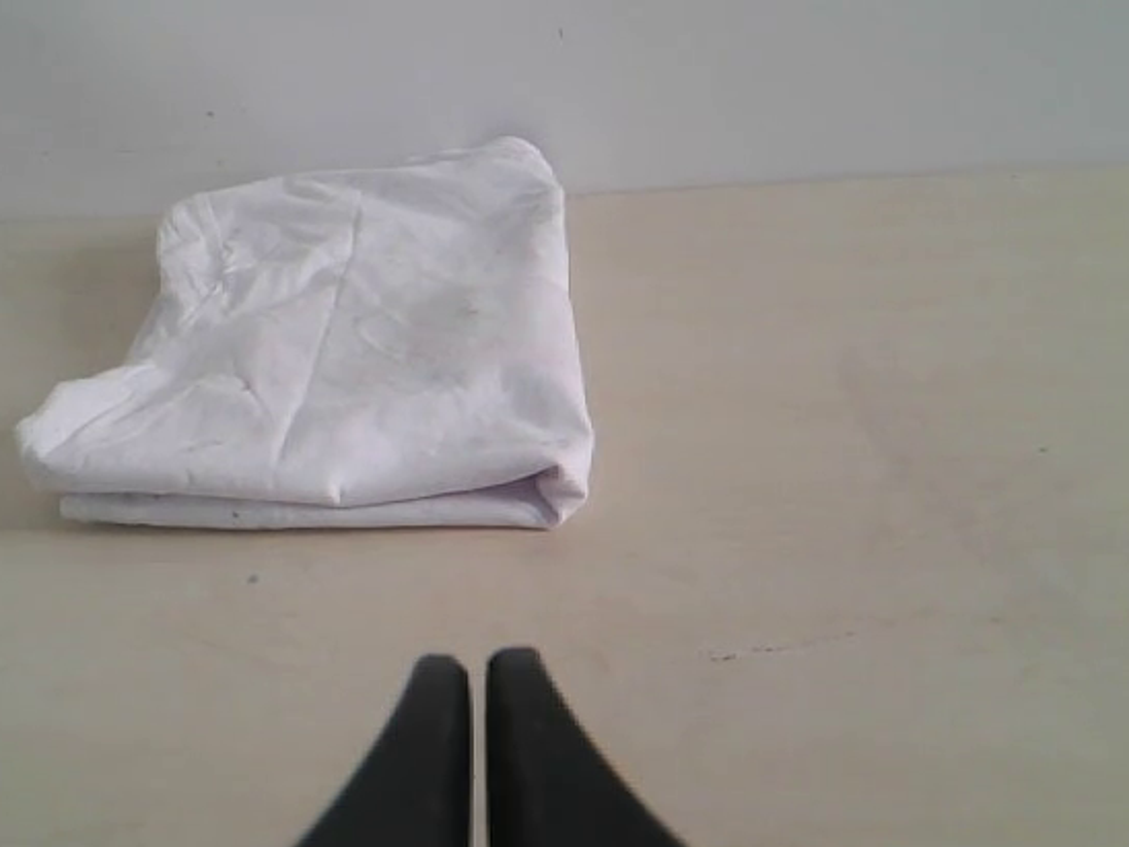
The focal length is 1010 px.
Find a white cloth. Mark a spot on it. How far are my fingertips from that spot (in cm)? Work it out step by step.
Where the fingertips would meet: pixel (489, 740), depth ≈ 12.0 cm
White cloth: pixel (353, 355), depth ≈ 46.5 cm
Forward = object depth − fingertip depth = 46.5 − 12.0 = 34.5 cm
Right of the fingertips ≈ -5.8 cm
Down from the fingertips ≈ -8.0 cm
Straight-line distance = √(forward² + right² + down²) = √(34.5² + (-5.8)² + (-8.0)²) = 35.9 cm
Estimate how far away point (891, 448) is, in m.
0.421
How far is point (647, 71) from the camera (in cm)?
59.5
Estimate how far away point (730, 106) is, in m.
0.604
